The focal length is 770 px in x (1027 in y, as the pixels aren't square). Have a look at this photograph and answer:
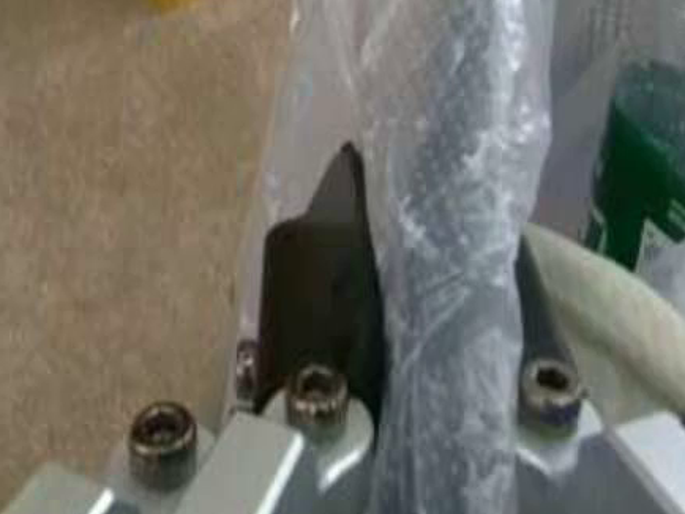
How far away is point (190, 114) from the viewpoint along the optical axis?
0.71 metres

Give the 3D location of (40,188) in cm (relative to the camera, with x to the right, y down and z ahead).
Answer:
(-24.6, -4.2, 61.6)

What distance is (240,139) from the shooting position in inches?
28.17

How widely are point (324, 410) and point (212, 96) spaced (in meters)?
0.67

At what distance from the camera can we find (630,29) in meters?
0.18

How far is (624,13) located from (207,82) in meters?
0.61

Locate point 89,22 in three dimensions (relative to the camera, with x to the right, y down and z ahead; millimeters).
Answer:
(-251, -174, 749)

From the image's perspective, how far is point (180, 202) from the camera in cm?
65.3

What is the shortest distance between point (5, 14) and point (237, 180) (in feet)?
0.88

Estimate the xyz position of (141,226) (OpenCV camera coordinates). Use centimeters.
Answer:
(-16.5, -1.9, 62.6)

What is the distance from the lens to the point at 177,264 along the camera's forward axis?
61.7 cm

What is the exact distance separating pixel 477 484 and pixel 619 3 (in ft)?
0.38

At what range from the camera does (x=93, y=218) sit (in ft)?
2.02

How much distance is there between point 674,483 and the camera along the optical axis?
81 mm

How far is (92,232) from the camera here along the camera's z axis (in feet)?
2.00

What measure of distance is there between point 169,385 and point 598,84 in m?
0.42

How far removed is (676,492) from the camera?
0.08 m

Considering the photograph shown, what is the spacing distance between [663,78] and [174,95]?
59.1cm
